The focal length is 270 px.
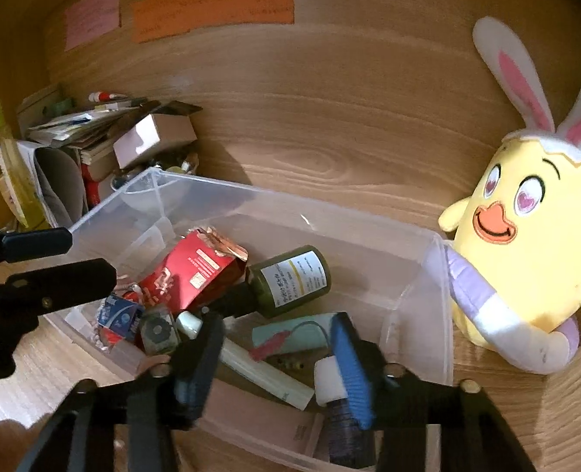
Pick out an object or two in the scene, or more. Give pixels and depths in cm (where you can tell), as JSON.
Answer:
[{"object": "mint tube", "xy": [293, 334], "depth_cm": 17.0}, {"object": "clear plastic bin", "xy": [293, 204]}]

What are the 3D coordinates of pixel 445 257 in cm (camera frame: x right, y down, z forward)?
(10.5, 1.3, 16.0)

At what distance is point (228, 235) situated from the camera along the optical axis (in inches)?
9.60

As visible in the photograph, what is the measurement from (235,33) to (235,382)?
31.5 cm

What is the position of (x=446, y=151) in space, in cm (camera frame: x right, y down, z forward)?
(15.8, -8.7, 22.9)

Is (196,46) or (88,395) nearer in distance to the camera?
(88,395)

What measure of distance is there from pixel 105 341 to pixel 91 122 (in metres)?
0.218

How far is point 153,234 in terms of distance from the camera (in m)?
0.243

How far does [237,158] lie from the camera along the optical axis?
30.9 centimetres

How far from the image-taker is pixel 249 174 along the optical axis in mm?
318

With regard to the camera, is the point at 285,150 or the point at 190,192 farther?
the point at 285,150

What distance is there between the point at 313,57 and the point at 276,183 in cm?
15.2

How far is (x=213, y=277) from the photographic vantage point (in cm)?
19.5

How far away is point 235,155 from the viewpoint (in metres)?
0.309

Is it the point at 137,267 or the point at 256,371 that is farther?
the point at 137,267

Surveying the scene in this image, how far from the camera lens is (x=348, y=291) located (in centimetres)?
22.6

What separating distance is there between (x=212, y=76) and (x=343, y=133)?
0.518 ft

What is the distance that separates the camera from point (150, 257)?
0.779 feet
